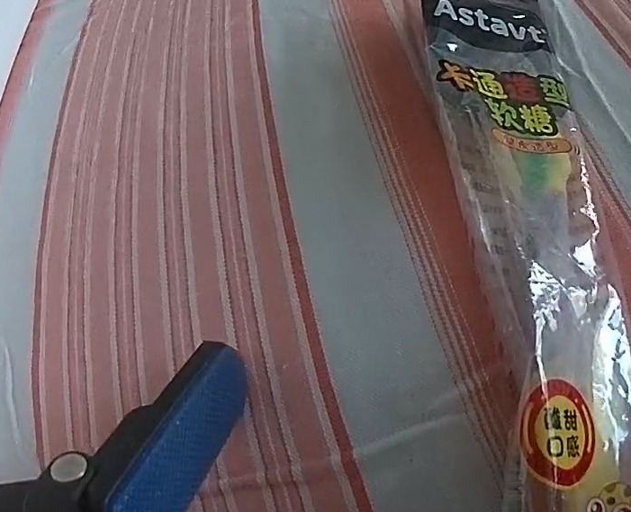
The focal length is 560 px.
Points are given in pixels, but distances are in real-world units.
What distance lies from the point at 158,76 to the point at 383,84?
3.31 inches

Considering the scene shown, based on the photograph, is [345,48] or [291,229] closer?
[291,229]

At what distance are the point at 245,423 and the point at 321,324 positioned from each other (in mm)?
29

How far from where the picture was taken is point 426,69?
15.7 cm

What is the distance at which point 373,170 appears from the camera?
14.4 cm

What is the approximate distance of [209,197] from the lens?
15.3cm

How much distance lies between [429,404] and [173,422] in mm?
52

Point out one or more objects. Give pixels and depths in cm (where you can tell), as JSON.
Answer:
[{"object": "long clear gummy-candy packet", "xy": [541, 289]}, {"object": "striped tablecloth", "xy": [253, 108], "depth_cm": 16.6}]

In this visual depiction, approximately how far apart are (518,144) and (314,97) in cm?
6.8

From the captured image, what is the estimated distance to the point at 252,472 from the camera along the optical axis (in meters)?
0.12

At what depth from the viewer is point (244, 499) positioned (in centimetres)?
11.2

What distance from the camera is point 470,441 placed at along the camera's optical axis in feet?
0.35

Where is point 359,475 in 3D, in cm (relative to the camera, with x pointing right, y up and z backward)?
(0.7, -4.5, -10.9)

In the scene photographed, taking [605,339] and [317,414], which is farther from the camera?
[317,414]

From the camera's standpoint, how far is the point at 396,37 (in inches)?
6.58

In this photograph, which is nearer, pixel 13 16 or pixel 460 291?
pixel 460 291

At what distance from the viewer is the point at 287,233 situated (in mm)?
141

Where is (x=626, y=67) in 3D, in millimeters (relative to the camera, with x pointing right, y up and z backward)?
(92, 57, -140)
